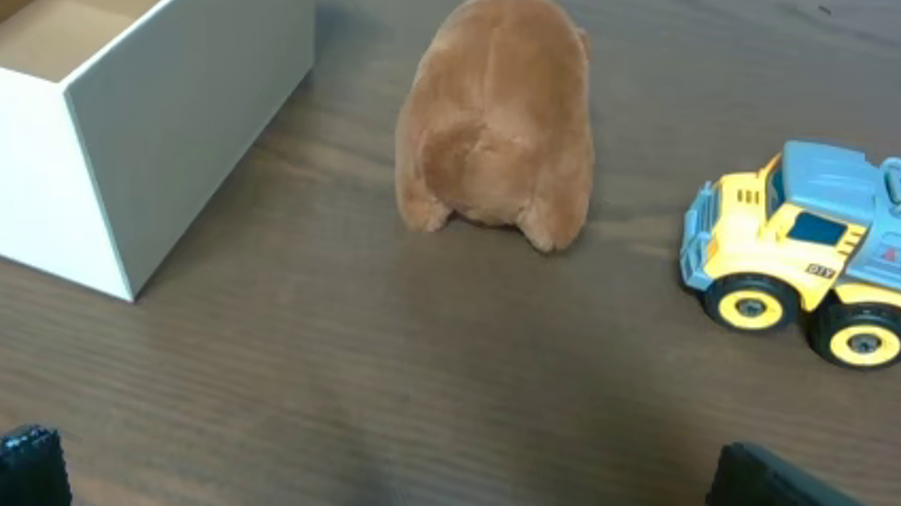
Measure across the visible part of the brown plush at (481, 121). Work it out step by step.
Actual size ≈ 7.7 cm
Edges: (398, 121), (589, 121)
Apparent size = 589 − 398 = 191 px
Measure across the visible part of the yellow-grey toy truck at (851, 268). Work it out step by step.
Actual size ≈ 7.6 cm
Edges: (830, 359), (876, 164)
Apparent size = √((876 − 830)² + (359 − 164)²) = 200 px
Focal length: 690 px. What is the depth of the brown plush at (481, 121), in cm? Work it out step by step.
Distance from the camera = focal length × actual size ÷ apparent size = 690 × 7.7 ÷ 191 = 27.8 cm
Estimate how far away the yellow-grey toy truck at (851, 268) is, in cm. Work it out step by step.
Distance from the camera = focal length × actual size ÷ apparent size = 690 × 7.6 ÷ 200 = 26.2 cm
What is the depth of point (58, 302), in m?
0.27
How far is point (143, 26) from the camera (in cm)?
22.3
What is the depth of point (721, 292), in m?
0.27
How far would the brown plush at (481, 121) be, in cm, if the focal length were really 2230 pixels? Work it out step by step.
Distance from the camera = focal length × actual size ÷ apparent size = 2230 × 7.7 ÷ 191 = 89.9 cm
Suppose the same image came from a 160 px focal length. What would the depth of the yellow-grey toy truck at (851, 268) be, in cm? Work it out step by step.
Distance from the camera = focal length × actual size ÷ apparent size = 160 × 7.6 ÷ 200 = 6.1 cm
